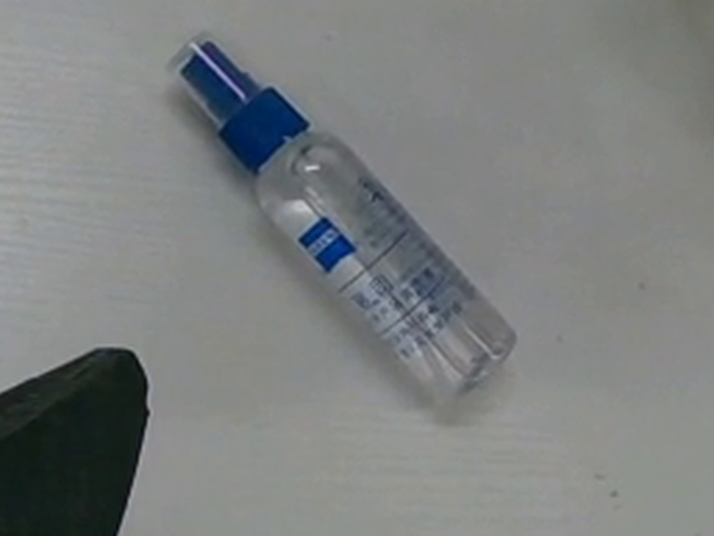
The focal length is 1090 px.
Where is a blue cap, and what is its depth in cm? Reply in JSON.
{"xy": [254, 120], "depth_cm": 31.1}
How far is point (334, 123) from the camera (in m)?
0.344
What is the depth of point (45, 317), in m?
0.296
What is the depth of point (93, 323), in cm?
30.0
